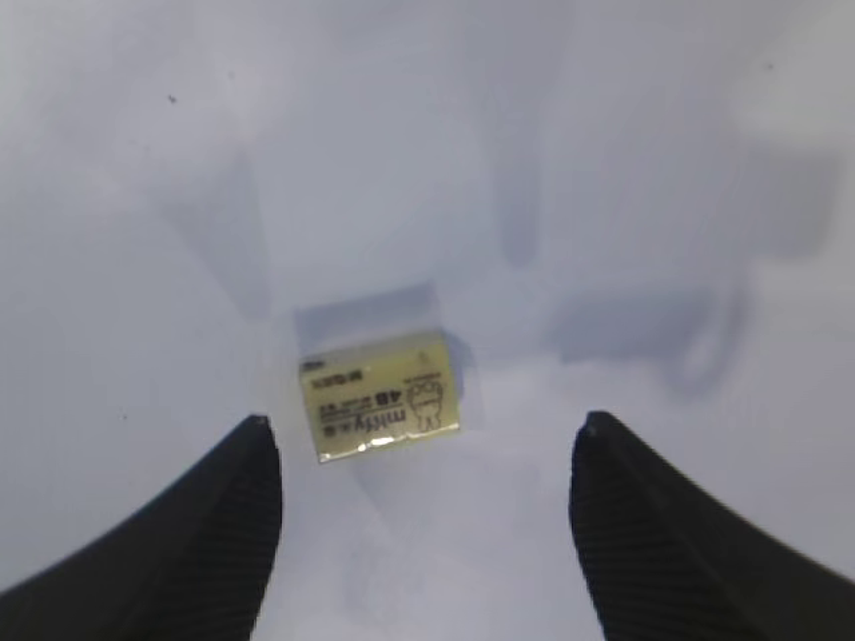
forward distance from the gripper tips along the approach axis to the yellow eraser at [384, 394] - 1.8 centimetres
